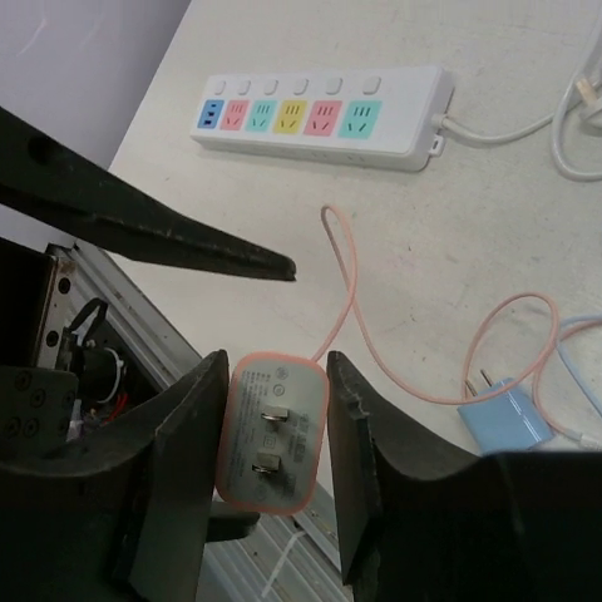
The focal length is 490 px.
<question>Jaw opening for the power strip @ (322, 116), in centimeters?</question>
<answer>8.0 cm</answer>
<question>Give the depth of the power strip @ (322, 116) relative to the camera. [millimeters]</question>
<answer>446 mm</answer>
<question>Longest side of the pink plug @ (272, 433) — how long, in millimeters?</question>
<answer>40 mm</answer>
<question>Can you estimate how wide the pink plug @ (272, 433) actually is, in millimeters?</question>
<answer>26 mm</answer>
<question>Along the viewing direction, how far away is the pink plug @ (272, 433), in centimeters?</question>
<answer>12.8 cm</answer>
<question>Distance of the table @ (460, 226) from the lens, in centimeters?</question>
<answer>37.5 cm</answer>
